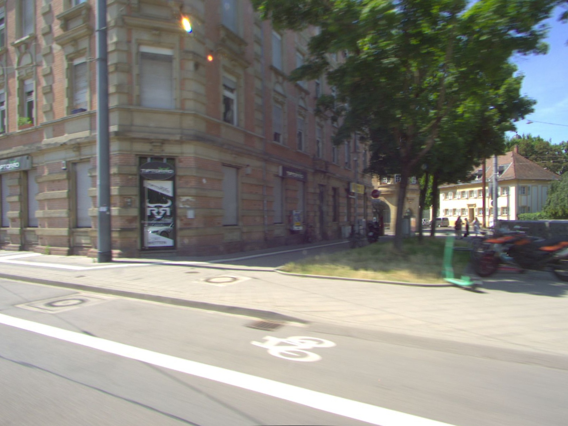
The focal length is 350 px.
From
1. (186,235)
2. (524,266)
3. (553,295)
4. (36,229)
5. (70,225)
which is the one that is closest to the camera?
(553,295)

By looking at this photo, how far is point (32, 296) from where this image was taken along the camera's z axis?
23.0 ft

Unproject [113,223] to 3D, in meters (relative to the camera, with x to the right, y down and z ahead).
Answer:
(-5.75, 0.36, 11.91)

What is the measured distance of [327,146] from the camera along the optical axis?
77.0ft

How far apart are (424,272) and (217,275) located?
5.17 metres

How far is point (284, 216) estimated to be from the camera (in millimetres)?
18492

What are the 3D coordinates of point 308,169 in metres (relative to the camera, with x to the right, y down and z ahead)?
(1.43, -2.45, 20.39)

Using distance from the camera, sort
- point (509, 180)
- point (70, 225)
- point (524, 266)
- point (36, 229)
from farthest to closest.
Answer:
point (509, 180), point (36, 229), point (70, 225), point (524, 266)

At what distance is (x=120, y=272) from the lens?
8.98 meters

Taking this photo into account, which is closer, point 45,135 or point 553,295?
point 553,295

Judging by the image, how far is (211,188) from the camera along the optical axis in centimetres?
1319

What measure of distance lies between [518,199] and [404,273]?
190 ft

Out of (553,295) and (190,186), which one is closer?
(553,295)

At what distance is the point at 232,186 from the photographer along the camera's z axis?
14.7m

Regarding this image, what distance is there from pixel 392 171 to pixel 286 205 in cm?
572

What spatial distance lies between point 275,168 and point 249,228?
3.80 m

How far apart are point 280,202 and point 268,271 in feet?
30.4

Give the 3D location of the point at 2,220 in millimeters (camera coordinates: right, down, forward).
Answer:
(-12968, 352, 16425)

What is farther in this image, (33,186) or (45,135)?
(33,186)

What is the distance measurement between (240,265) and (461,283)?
6.04 metres

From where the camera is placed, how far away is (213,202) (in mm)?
13291

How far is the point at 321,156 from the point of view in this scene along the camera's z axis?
75.4 ft

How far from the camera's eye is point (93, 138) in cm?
1214
